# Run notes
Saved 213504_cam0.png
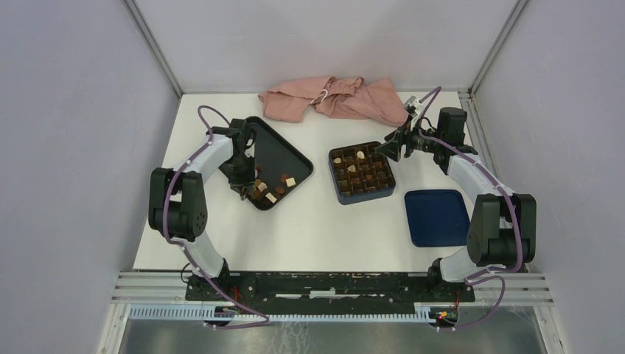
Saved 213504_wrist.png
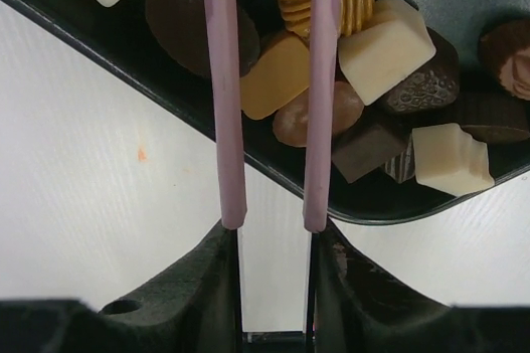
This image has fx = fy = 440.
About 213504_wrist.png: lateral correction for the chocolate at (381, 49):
Right.
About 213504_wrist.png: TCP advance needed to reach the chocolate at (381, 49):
2.5cm.
